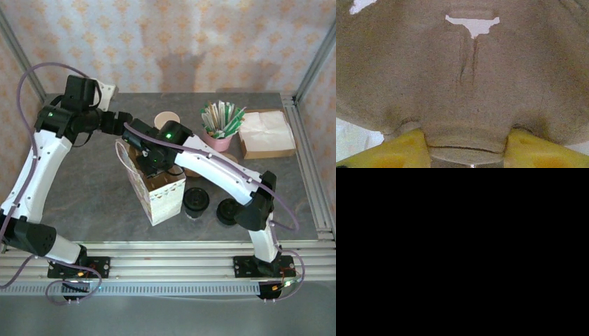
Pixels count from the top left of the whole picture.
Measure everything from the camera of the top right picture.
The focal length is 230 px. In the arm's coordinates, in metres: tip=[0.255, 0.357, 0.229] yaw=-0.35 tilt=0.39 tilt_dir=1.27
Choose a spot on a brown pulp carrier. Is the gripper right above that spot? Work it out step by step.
Brown pulp carrier: pixel (471, 51)
Going straight down, the gripper lands at: (468, 140)
Gap right in the picture ≈ 0.001 m
Gap up in the picture ≈ 0.037 m
Picture right, in the arm's axes = (cos(yaw), sin(yaw)) = (cos(-0.35), sin(-0.35)) = (0.939, -0.343)
Picture up, in the arm's axes = (-sin(yaw), cos(yaw)) = (0.343, 0.939)
Move = gap right × picture right + gap up × picture up = 0.001 × (0.939, -0.343) + 0.037 × (0.343, 0.939) = (0.014, 0.034) m
Goal = tip + move = (0.255, 0.357) + (0.014, 0.034) = (0.269, 0.391) m
Length of the move = √(0.014² + 0.034²) = 0.037 m
Lined up (within 0.02 m)? 0.037 ≥ 0.02, so no
